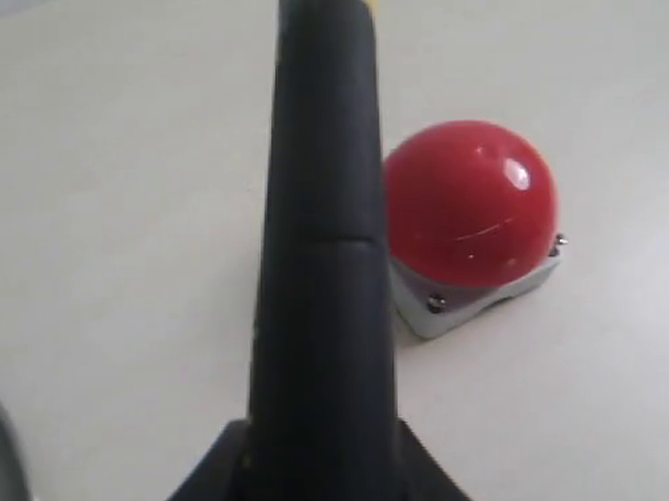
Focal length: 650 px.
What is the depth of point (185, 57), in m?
0.425
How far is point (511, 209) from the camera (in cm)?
29.6
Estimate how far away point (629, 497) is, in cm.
29.4
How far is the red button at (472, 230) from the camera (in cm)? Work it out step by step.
Physical size ≈ 9.2 cm
Endpoints: (452, 121), (486, 307)
Size in pixels = √((486 - 452)² + (307 - 121)²) = 189 px
Distance = focal length · physical size / size in pixels = 650 · 9.2 / 189 = 31.6 cm
